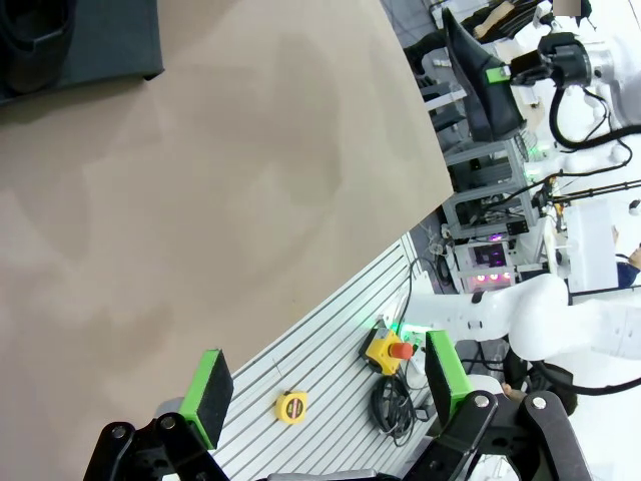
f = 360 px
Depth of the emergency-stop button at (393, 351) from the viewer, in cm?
Approximately 75.0 cm.

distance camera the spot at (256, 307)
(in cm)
Approximately 46.0 cm.

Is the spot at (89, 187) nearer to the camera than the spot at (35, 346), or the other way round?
The spot at (35, 346).

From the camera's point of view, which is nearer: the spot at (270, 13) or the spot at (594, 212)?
The spot at (270, 13).

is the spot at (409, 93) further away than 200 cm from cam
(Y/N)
N.

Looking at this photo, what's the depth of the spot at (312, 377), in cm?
Approximately 68.9 cm.

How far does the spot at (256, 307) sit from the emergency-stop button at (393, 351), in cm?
Approximately 40.2 cm.

